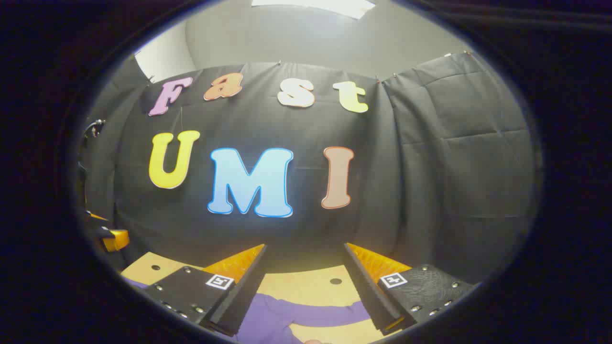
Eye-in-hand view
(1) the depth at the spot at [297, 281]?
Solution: approximately 544 millimeters
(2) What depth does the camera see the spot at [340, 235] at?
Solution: approximately 701 millimeters
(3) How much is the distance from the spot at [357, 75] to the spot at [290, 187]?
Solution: approximately 1172 millimeters
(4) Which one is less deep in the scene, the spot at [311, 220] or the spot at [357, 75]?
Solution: the spot at [311, 220]
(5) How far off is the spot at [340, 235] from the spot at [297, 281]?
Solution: approximately 334 millimeters
